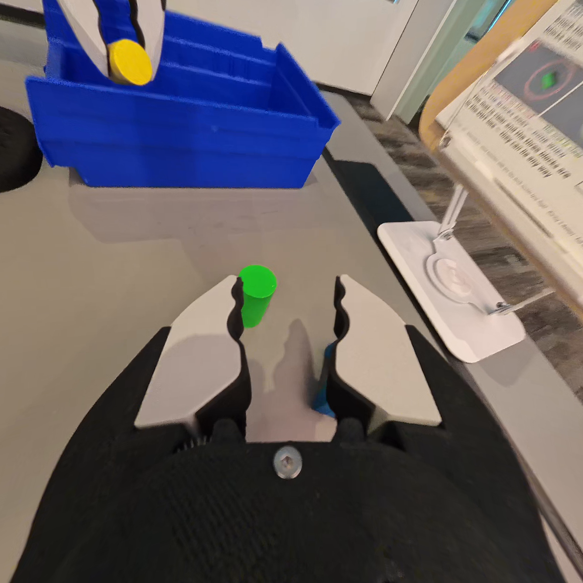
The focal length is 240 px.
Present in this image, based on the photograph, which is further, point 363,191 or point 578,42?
point 363,191

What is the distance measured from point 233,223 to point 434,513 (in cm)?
29.9

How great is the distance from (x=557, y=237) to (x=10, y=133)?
0.51 m

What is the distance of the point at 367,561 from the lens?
0.126 feet

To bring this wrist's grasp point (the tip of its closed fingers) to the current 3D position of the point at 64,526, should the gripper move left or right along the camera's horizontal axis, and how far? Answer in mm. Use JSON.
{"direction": "left", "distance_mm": 40}

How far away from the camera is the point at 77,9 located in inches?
7.51

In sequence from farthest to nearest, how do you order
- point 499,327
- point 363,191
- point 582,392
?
1. point 582,392
2. point 363,191
3. point 499,327

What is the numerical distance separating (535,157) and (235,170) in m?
0.30

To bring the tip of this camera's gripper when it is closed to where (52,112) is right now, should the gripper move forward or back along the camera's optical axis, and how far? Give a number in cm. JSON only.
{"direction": "forward", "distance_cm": 4.8}

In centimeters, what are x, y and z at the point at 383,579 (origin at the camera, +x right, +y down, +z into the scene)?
(1.4, 4.4, 3.7)

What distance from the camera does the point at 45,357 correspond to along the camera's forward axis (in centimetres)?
17.7

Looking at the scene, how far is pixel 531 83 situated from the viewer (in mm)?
218

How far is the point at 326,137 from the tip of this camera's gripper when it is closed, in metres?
0.24

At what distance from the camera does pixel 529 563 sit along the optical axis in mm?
41

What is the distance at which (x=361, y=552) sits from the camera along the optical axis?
0.129 feet

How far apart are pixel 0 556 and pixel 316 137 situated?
0.41 metres

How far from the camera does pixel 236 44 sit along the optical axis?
1.154 ft

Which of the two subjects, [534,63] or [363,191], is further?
[363,191]

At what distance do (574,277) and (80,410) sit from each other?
0.37m

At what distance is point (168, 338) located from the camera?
0.283 feet

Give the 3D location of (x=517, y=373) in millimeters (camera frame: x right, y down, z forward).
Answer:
(291, 106, 314)

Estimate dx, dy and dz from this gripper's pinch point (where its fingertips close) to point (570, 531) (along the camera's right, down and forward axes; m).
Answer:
(0.263, 0.232, 0.084)

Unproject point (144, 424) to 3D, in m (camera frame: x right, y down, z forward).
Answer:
(-0.037, 0.033, 0.061)

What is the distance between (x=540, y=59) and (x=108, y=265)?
0.43 m

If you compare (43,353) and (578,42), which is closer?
(43,353)

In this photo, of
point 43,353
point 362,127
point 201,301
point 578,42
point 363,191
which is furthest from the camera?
point 362,127

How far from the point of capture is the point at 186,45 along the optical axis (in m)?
0.33
